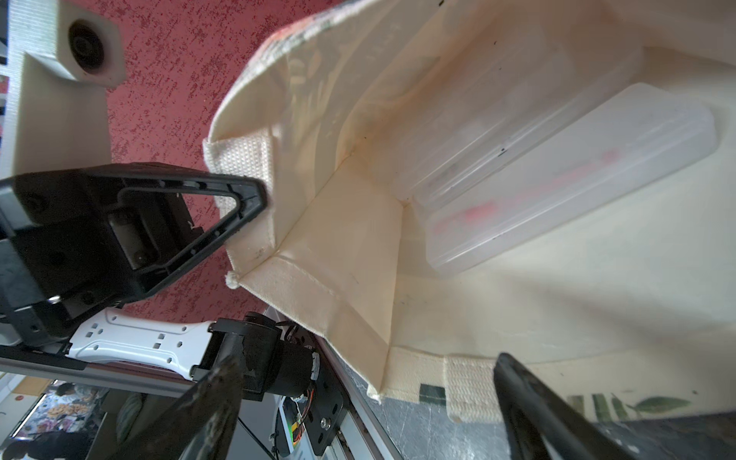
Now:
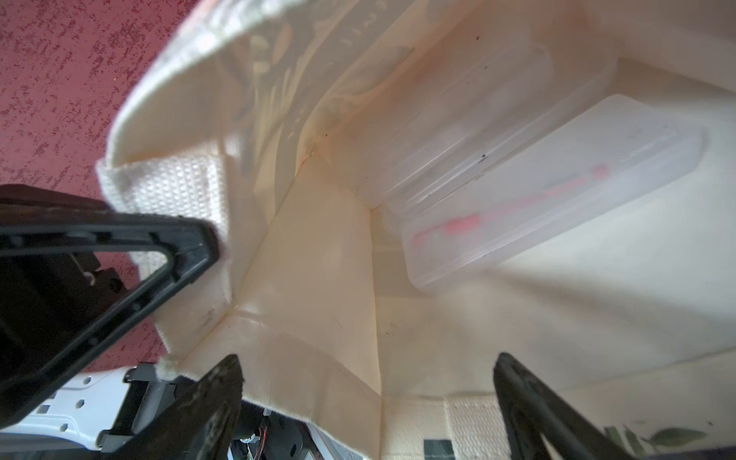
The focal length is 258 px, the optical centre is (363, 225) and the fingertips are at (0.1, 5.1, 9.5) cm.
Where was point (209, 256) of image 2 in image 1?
[260, 203]
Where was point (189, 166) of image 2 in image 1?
[251, 142]
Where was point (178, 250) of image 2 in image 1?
[242, 198]
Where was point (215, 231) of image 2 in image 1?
[265, 187]
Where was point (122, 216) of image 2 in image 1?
[213, 174]
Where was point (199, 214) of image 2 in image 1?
[256, 175]
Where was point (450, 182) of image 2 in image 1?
[471, 175]
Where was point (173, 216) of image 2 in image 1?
[241, 175]
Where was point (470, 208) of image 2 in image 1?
[487, 197]
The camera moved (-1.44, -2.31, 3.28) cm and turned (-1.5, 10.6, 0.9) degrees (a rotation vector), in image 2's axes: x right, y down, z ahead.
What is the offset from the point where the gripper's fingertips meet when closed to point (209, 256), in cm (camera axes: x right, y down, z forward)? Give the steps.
Same point in image 1: (260, 203)
Lens distortion: small
Without the rotation = (260, 203) rotated by (1.5, -10.6, -0.9) degrees = (199, 196)
Parallax in y = 196 - 256 = -60 px
Pixels from centre = 196 - 225 = -29 px
Depth = (focal length * move down - pixels from centre * move ahead) / parallax = (258 * (-2.31) - (-29) * 3.28) / (-60) = (-595.98 - (-95.12)) / (-60) = -500.86 / (-60) = 8.3 cm
Right of the camera = (x - centre x) * depth / focal length = (209 - 363) * 8.3 / 258 = -5.0 cm
Down from the camera = (y - centre y) * depth / focal length = (256 - 225) * 8.3 / 258 = 1.0 cm
From the fingertips = (right, down, depth) - fingertips = (-5.0, 1.0, 8.3) - (0.1, 5.1, 9.5) = (-5.1, -4.1, -1.2) cm
Between the fingers? no
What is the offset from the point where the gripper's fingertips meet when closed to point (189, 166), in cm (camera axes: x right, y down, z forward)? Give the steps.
Same point in image 1: (251, 142)
Lens distortion: small, but non-square pixels can throw off triangulation
Depth by eye ~ 8.3 cm
Right of the camera = (x - centre x) * depth / focal length = (189 - 363) * 8.3 / 258 = -5.6 cm
Down from the camera = (y - centre y) * depth / focal length = (166 - 225) * 8.3 / 258 = -1.9 cm
From the fingertips = (right, down, depth) - fingertips = (-5.6, -1.9, 8.3) - (0.1, 5.1, 9.5) = (-5.7, -7.0, -1.2) cm
Between the fingers? no
